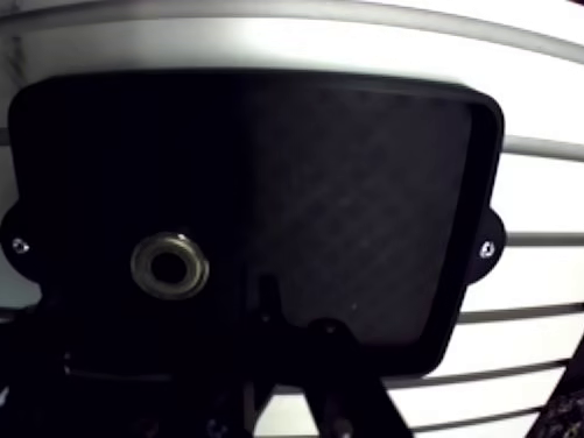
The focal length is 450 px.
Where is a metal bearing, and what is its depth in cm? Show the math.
Pixel: (168, 263)
Edge pixels: (131, 266), (208, 266)
Size in pixels = 208 - 131 = 77 px
Actual size ≈ 3.4 cm
Depth = focal length * actual size / size in pixels = 450 * 3.4 / 77 = 19.9 cm
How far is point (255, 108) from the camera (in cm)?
17.1
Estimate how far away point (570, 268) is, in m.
0.212
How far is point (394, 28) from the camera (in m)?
0.157
